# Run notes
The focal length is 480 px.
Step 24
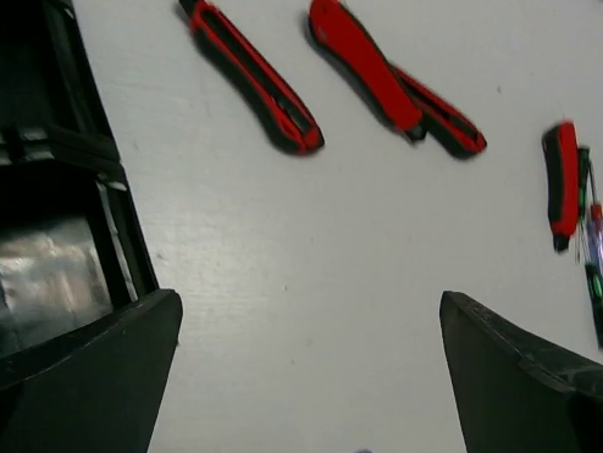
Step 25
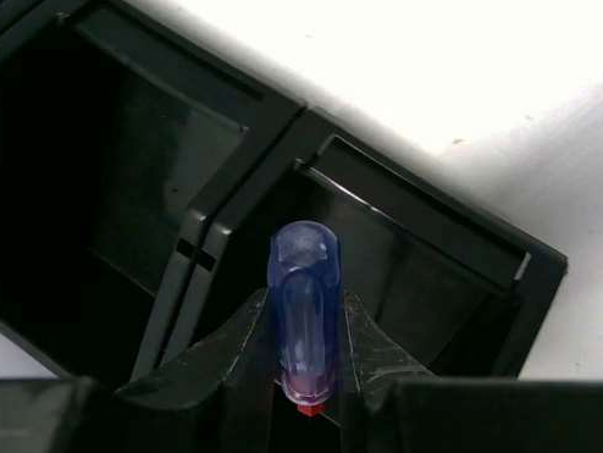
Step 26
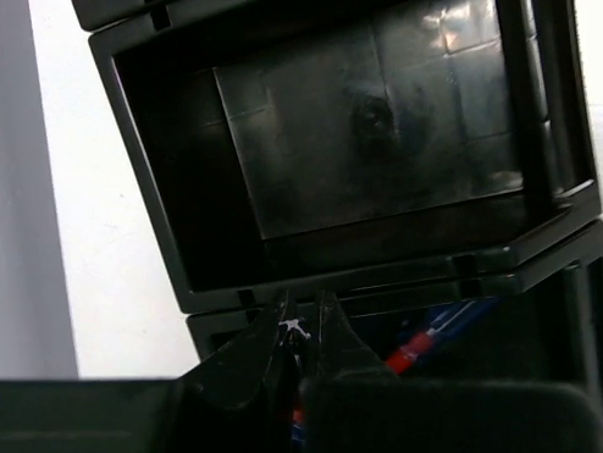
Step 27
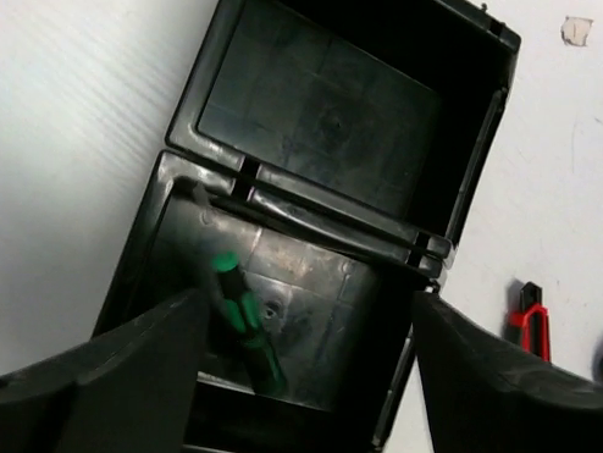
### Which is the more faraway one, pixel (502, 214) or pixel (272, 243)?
pixel (502, 214)

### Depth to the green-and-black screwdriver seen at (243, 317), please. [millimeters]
232

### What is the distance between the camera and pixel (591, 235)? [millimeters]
368

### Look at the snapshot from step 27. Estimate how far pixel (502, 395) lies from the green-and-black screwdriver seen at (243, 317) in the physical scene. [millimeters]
174

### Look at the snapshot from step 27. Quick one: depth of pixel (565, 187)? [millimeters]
356

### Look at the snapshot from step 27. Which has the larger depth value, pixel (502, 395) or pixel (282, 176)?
pixel (282, 176)

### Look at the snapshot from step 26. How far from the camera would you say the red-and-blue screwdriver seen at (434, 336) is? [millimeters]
245

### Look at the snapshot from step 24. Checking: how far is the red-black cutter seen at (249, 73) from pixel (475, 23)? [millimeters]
318

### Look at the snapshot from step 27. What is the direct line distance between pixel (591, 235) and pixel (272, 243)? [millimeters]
261

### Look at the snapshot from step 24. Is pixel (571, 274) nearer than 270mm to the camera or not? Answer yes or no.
No.

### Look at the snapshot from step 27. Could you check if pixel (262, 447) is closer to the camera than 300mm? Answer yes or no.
Yes.

